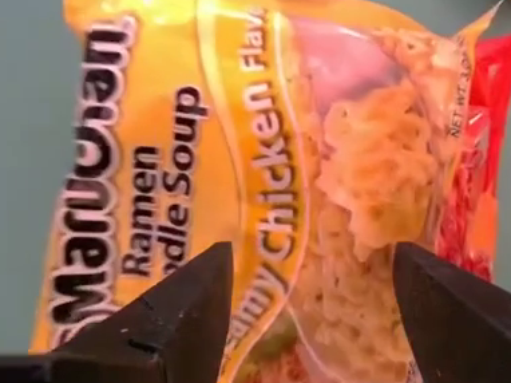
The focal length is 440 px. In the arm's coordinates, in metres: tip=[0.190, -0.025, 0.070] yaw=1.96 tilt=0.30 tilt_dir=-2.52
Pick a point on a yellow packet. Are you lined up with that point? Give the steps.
Yellow packet: pixel (258, 181)
Spot straight below the gripper: (328, 266)
Gap right in the picture ≈ -0.018 m
Gap up in the picture ≈ 0.022 m
Picture right, in the arm's axes = (cos(yaw), sin(yaw)) = (cos(1.96), sin(1.96)) = (-0.379, 0.925)
Picture up, in the arm's axes = (-sin(yaw), cos(yaw)) = (-0.925, -0.379)
Move = gap right × picture right + gap up × picture up = -0.018 × (-0.379, 0.925) + 0.022 × (-0.925, -0.379) = (-0.014, -0.025) m
Goal = tip + move = (0.190, -0.025) + (-0.014, -0.025) = (0.176, -0.050) m
Distance to move = √((-0.014)² + (-0.025)²) = 0.029 m
Lined up (within 0.02 m)? 0.029 ≥ 0.02, so no
